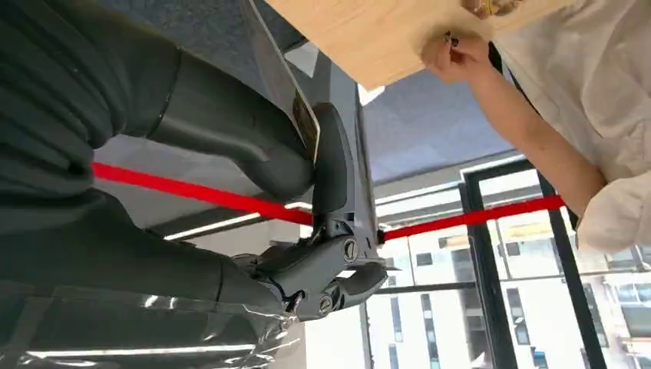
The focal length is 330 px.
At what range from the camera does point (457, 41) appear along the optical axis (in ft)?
1.560

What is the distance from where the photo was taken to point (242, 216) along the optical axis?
12.540ft

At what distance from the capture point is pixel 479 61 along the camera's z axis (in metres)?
0.481

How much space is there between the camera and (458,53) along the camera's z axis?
1.594 feet

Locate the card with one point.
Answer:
[282, 85]
